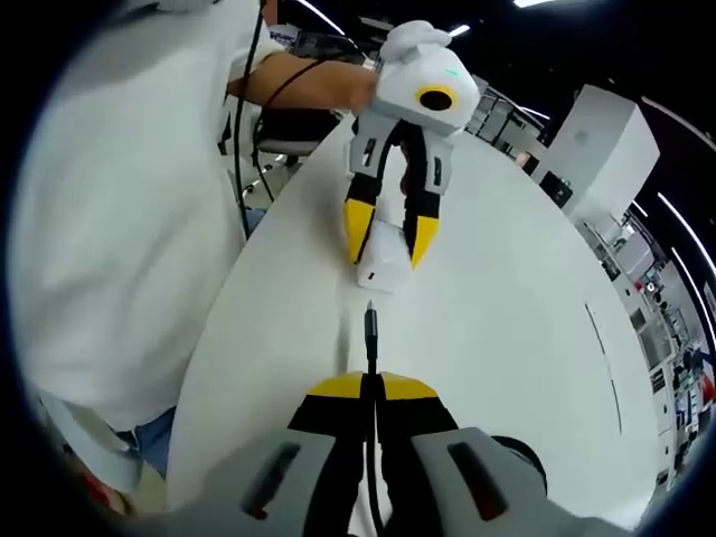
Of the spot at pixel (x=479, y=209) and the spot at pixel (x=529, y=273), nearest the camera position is the spot at pixel (x=529, y=273).
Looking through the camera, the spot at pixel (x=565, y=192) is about 197.5 cm away.
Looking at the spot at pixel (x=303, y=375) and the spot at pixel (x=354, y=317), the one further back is the spot at pixel (x=354, y=317).
